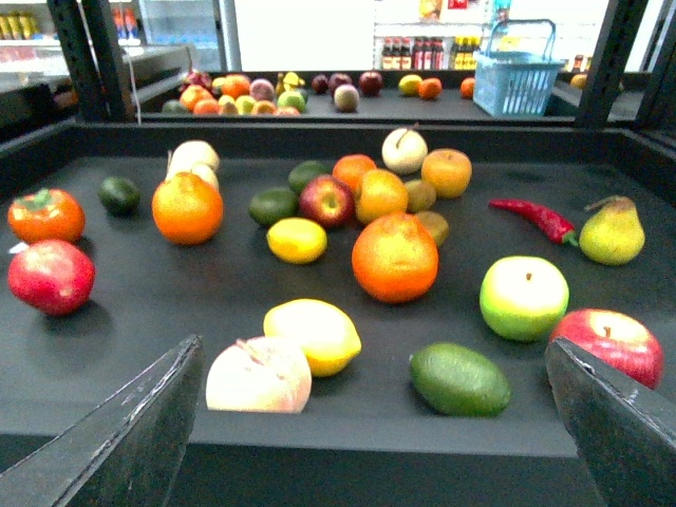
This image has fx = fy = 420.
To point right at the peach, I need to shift 65 millimeters left and 159 millimeters down.
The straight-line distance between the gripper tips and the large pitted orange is 361 millimeters.
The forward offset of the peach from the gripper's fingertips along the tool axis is 146 millimeters.
